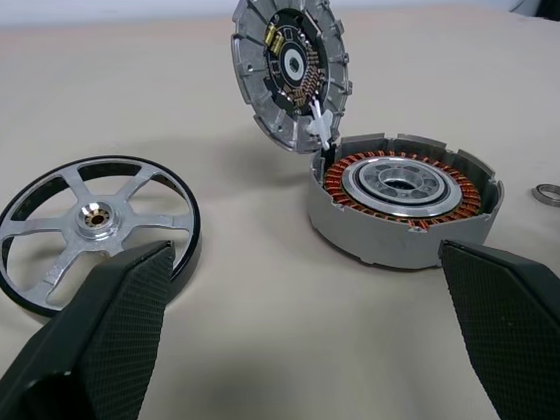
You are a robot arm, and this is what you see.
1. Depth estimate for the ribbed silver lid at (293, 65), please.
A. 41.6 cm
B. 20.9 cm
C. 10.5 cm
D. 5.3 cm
B
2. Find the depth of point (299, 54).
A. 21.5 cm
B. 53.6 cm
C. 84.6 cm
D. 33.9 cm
A
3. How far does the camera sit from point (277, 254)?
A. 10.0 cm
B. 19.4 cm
B
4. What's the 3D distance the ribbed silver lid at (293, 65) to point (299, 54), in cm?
1.0 cm
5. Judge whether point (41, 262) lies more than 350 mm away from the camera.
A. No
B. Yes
A
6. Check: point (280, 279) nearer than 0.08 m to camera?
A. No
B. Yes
A
